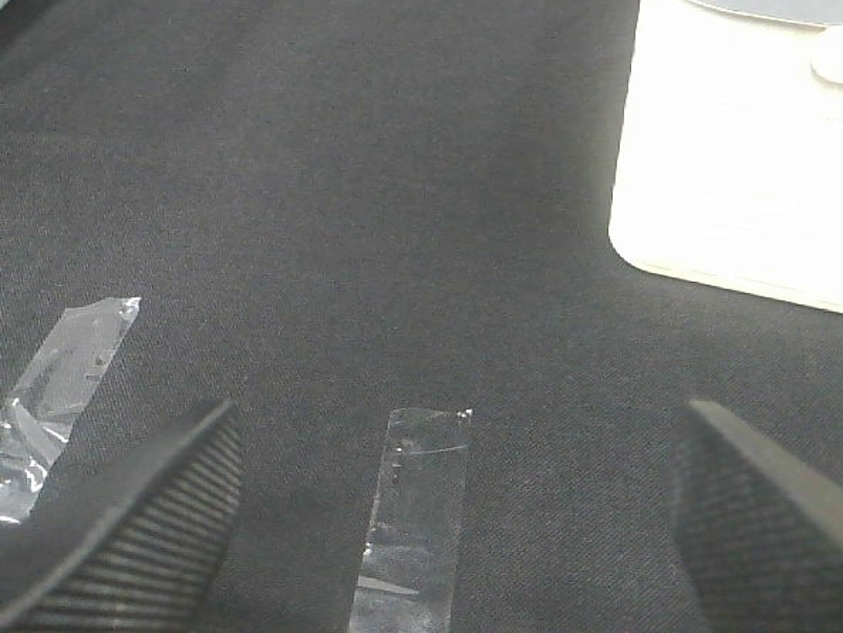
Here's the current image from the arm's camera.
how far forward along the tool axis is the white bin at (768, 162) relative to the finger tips That'd be 10.0 inches.
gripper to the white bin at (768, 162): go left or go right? Right, that's it.
